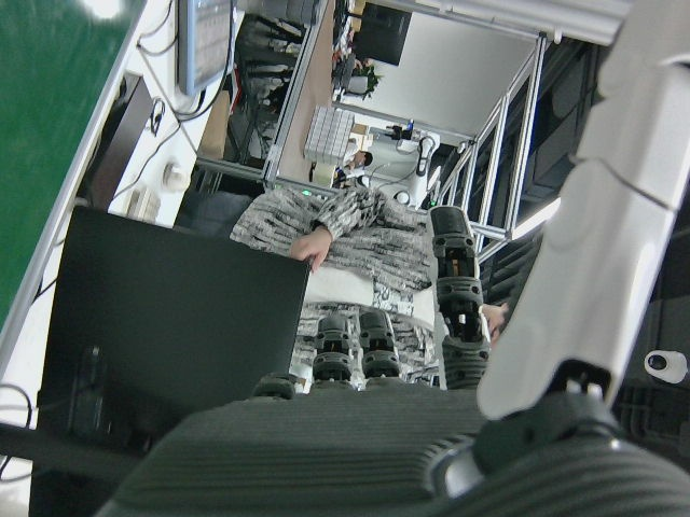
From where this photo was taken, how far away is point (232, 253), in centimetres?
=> 59.7 centimetres
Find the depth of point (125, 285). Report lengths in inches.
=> 23.6 inches
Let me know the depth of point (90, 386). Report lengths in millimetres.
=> 573 millimetres
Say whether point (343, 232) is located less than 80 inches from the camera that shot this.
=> yes
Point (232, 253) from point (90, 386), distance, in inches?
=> 8.7 inches
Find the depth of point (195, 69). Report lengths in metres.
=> 0.989 metres
